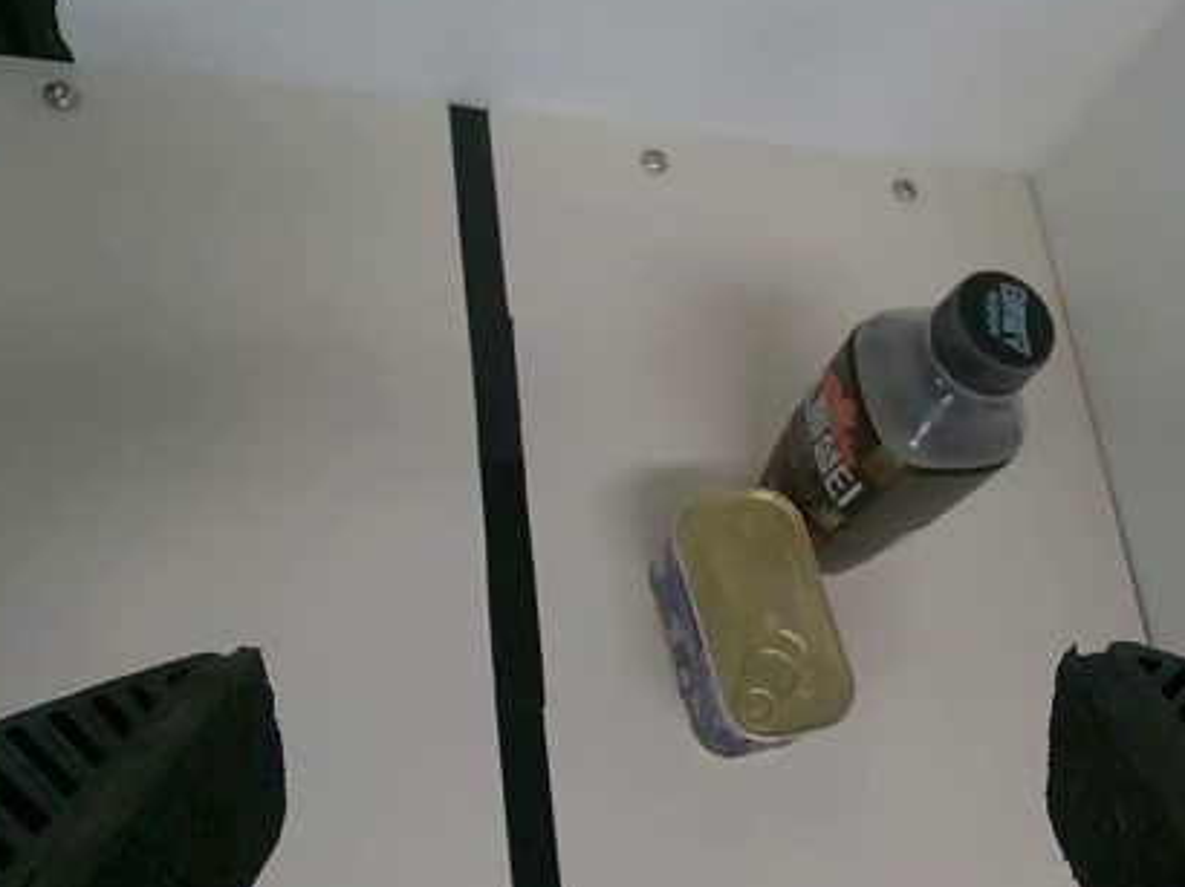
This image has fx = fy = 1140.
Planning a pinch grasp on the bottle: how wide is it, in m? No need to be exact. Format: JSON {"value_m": 0.07}
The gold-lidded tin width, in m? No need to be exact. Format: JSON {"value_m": 0.07}
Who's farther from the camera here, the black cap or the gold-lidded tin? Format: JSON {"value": "gold-lidded tin"}
